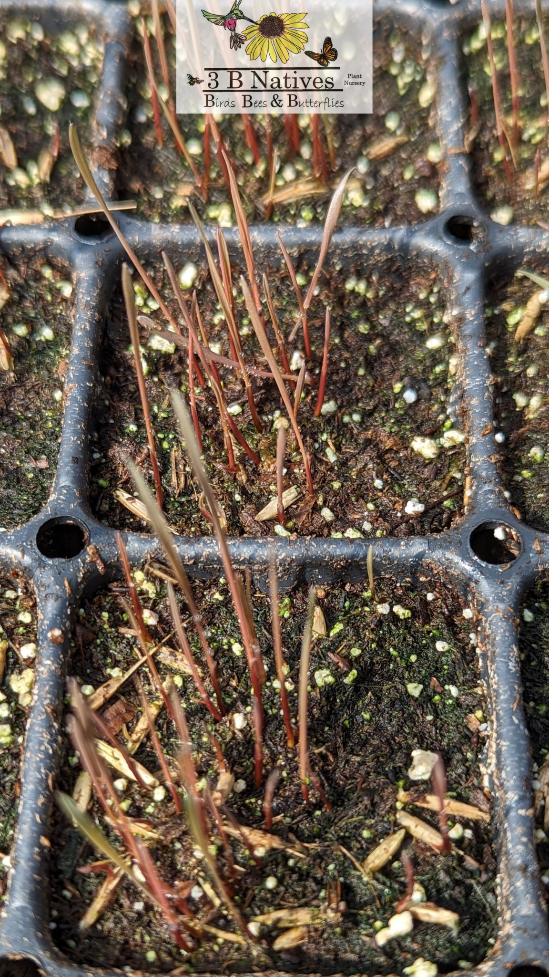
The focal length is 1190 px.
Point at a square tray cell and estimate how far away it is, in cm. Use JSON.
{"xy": [346, 443], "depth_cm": 17.1}
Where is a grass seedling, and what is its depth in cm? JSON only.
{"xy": [227, 571], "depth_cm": 12.4}
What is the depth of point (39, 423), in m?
0.173
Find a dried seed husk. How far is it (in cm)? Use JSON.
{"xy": [448, 806], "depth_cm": 14.4}
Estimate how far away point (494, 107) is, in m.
0.204
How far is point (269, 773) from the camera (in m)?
0.146
